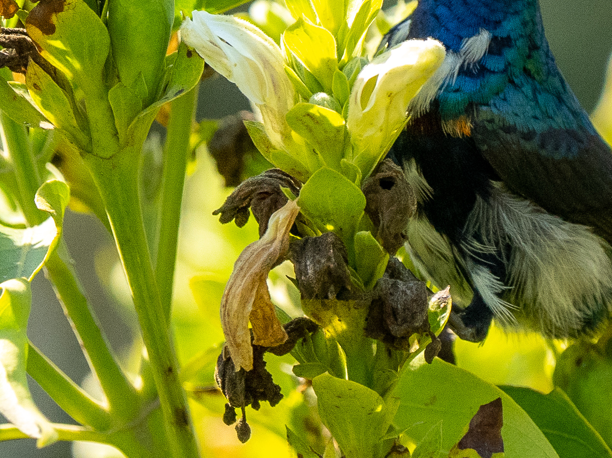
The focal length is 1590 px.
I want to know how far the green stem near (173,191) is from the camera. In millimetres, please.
236
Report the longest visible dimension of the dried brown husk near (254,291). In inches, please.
0.9
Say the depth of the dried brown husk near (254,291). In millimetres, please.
200
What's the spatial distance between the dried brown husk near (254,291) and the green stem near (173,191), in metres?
0.040
